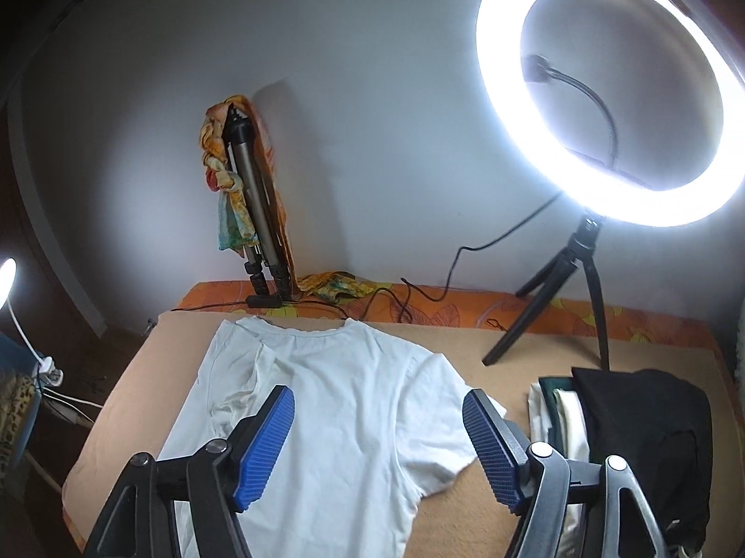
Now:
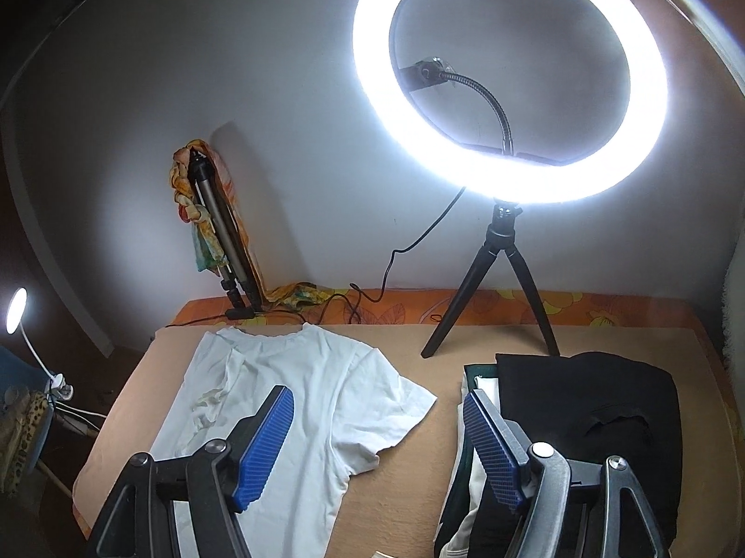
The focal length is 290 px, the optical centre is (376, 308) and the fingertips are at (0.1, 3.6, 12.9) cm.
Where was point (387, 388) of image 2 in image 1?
[455, 398]
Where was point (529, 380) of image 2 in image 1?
[607, 395]
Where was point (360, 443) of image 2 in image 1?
[437, 463]
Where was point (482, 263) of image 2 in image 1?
[563, 272]
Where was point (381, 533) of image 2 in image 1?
[456, 555]
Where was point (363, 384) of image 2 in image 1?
[427, 394]
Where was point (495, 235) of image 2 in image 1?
[580, 246]
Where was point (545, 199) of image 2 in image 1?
[639, 220]
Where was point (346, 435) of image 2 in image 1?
[414, 452]
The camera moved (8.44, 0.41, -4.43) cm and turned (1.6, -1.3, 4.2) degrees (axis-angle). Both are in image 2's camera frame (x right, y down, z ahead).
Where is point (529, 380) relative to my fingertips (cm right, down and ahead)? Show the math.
Match in image 1: (607, 395)
Lens distortion: too large to triangulate
Estimated depth ≈ 23.3 cm
Right of the camera ≈ 14.0 cm
Down from the camera ≈ 6.6 cm
Offset = (right, down, depth) - fingertips = (14.0, 6.6, 23.3) - (0.1, 3.6, 12.9) = (13.9, 3.0, 10.4) cm
Is that point where the fingertips would close? no
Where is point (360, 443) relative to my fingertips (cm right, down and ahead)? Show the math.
Match in image 1: (437, 463)
Lens distortion: too large to triangulate
Estimated depth ≈ 26.9 cm
Right of the camera ≈ -1.6 cm
Down from the camera ≈ 13.6 cm
Offset = (right, down, depth) - fingertips = (-1.6, 13.6, 26.9) - (0.1, 3.6, 12.9) = (-1.7, 10.0, 14.0) cm
Is that point where the fingertips would close? no
